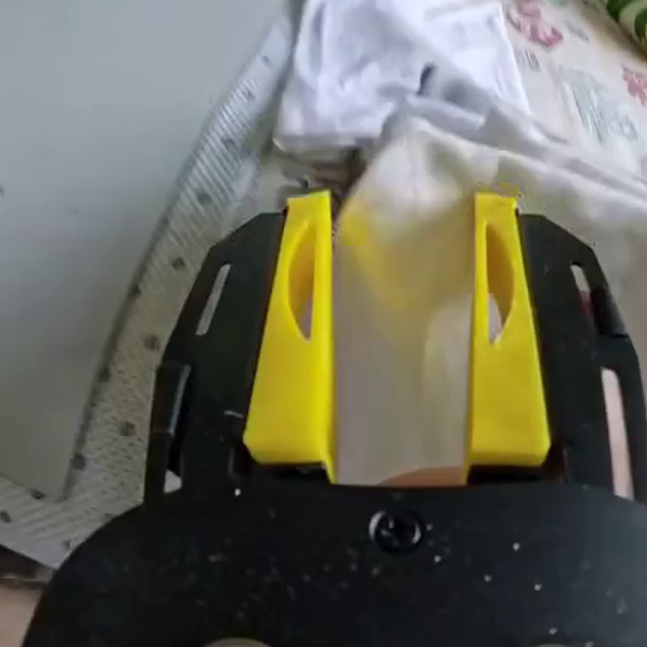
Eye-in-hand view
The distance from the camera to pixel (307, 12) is 45 centimeters.
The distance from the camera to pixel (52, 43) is 37 centimeters.
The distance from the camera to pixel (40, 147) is 34 centimeters.
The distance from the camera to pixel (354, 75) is 42 centimeters.
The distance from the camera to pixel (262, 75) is 41 centimeters.
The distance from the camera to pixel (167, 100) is 38 centimeters.
